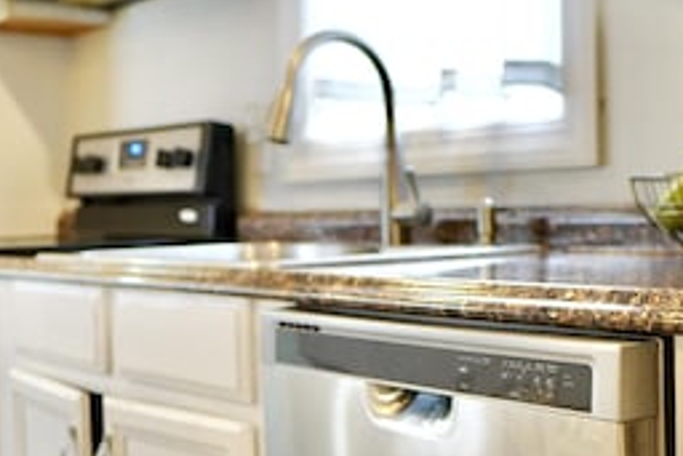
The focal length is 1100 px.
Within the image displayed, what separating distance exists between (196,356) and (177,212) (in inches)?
49.4

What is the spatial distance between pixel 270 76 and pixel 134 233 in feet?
2.13

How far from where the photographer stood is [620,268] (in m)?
1.46

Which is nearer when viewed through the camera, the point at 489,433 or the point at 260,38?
the point at 489,433

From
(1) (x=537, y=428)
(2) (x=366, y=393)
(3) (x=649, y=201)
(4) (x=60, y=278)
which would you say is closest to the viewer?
(1) (x=537, y=428)

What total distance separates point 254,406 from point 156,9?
1870 mm

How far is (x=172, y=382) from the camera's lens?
1.76 meters

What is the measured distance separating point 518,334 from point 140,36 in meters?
2.36

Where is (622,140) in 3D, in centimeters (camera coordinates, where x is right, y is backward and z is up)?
(49, -185, 15)

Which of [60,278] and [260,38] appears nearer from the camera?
[60,278]

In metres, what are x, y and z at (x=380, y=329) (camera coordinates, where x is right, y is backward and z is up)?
(0.05, -1.29, -0.12)

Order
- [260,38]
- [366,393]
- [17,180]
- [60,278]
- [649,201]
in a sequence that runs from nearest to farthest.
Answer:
[366,393] < [649,201] < [60,278] < [260,38] < [17,180]

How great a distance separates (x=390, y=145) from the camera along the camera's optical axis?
214cm

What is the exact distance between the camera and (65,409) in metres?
2.05

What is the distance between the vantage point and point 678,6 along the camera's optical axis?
1.75 metres

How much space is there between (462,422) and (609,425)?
0.69ft

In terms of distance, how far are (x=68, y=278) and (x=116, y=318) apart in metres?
0.20

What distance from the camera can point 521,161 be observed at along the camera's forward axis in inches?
80.3

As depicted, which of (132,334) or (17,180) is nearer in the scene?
(132,334)

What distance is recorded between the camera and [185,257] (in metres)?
2.32

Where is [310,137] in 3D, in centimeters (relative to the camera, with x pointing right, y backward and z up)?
(-7, -260, 21)

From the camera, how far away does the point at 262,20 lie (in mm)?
2745

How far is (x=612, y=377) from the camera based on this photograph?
3.28 feet
